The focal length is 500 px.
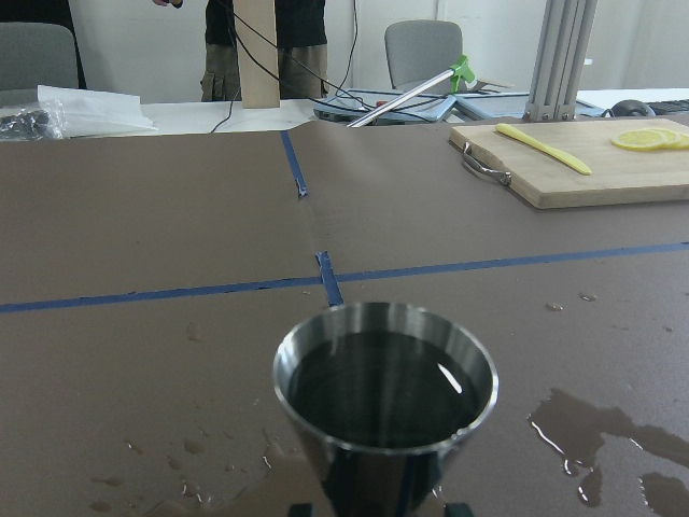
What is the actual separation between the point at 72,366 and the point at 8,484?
7.5cm

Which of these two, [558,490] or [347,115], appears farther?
[347,115]

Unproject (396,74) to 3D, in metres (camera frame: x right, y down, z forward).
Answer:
(0.222, -0.802, 2.152)

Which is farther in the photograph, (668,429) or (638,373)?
(638,373)

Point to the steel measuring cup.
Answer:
(384, 432)

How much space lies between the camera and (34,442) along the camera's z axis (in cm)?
23.5

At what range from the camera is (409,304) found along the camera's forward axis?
33.6 centimetres

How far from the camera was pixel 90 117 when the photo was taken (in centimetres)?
101.1

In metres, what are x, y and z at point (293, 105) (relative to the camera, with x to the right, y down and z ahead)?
(-0.134, -0.406, 1.299)

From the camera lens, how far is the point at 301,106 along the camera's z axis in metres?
1.288

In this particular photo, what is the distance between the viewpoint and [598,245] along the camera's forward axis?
412mm

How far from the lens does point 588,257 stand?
1.286ft

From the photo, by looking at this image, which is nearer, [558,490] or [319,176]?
[558,490]

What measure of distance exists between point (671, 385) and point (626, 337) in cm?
4.2

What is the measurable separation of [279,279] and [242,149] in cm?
31.5

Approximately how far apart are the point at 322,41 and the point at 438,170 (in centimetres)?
120.2

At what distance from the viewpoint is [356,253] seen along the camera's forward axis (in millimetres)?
396

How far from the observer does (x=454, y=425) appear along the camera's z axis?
5.30 inches
